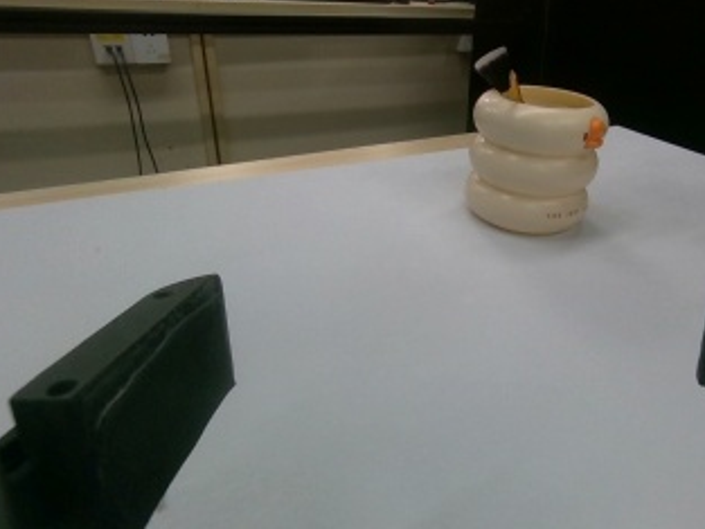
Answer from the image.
Edge to edge, the cup spans 10 cm.
Along the camera's viewing axis, the cup is 36 cm out.
